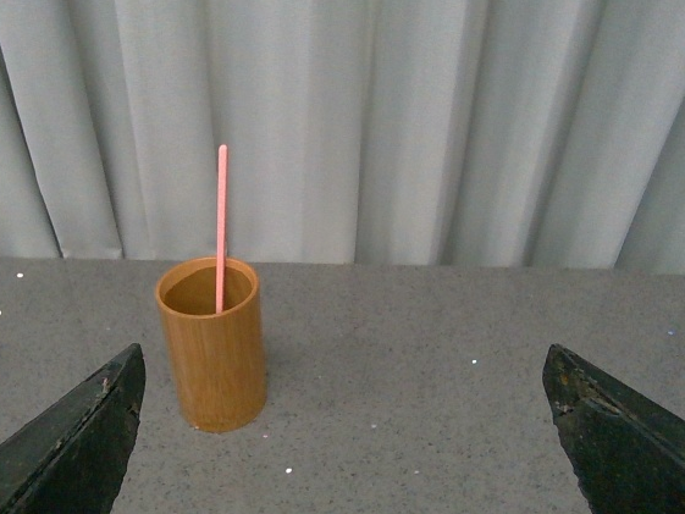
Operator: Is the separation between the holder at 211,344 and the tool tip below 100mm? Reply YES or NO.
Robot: NO
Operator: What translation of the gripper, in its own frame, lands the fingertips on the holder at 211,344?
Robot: 71mm to the left, 176mm down, 203mm forward
